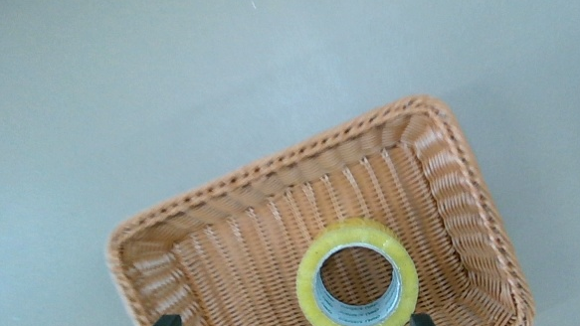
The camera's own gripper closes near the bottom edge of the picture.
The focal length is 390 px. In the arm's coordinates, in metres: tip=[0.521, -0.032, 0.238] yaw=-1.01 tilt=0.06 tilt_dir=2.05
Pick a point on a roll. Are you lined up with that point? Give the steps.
Roll: at (357, 280)
Where the gripper would land: (326, 217)
Gap right in the picture ≈ 0.031 m
Gap up in the picture ≈ -0.067 m
Picture right, in the arm's axes = (cos(yaw), sin(yaw)) = (cos(-1.01), sin(-1.01)) = (0.532, -0.847)
Picture up, in the arm's axes = (-sin(yaw), cos(yaw)) = (0.847, 0.532)
Move = gap right × picture right + gap up × picture up = 0.031 × (0.532, -0.847) + (-0.067) × (0.847, 0.532) = (-0.040, -0.062) m
New position = tip + move = (0.521, -0.032) + (-0.040, -0.062) = (0.481, -0.094) m
Distance to move = √((-0.040)² + (-0.062)²) = 0.074 m
Lined up (within 0.02 m)? 0.074 ≥ 0.02, so no
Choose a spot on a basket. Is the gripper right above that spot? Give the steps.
Basket: at (198, 224)
Where the gripper would land: (326, 217)
Gap right in the picture ≈ -0.130 m
Gap up in the picture ≈ -0.002 m
Picture right, in the arm's axes = (cos(yaw), sin(yaw)) = (cos(-1.01), sin(-1.01)) = (0.532, -0.847)
Picture up, in the arm's axes = (-sin(yaw), cos(yaw)) = (0.847, 0.532)
Move = gap right × picture right + gap up × picture up = -0.130 × (0.532, -0.847) + (-0.002) × (0.847, 0.532) = (-0.071, 0.109) m
New position = tip + move = (0.521, -0.032) + (-0.071, 0.109) = (0.450, 0.077) m
Distance to move = √((-0.071)² + 0.109²) = 0.130 m
Lined up (within 0.02 m)? 0.130 ≥ 0.02, so no
